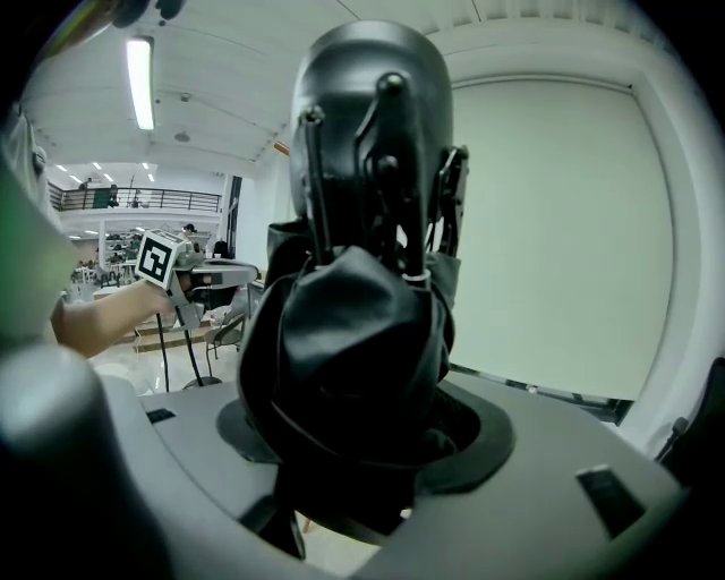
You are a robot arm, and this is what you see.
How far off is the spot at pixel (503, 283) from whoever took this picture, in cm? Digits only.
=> 74.7
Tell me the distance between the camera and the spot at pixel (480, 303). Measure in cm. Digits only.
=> 82.9
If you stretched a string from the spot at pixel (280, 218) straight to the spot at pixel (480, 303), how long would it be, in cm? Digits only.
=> 239.1
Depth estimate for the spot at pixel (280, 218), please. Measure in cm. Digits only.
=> 208.2
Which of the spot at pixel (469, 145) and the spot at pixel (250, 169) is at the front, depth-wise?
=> spot at pixel (469, 145)
